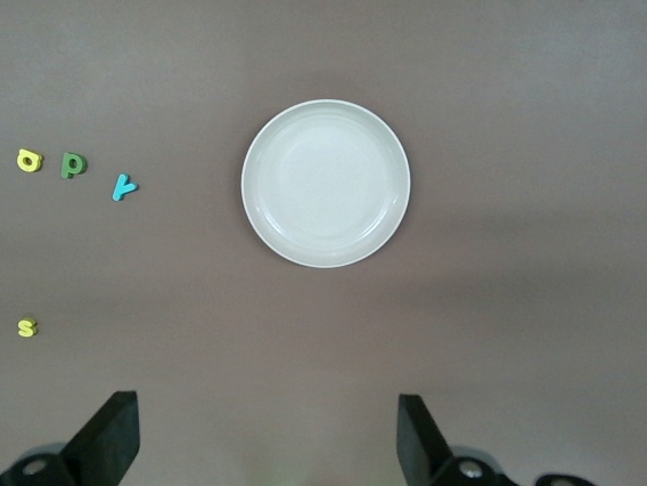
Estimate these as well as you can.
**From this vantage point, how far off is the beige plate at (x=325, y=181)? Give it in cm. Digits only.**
54

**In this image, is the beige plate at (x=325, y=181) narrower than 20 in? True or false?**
True

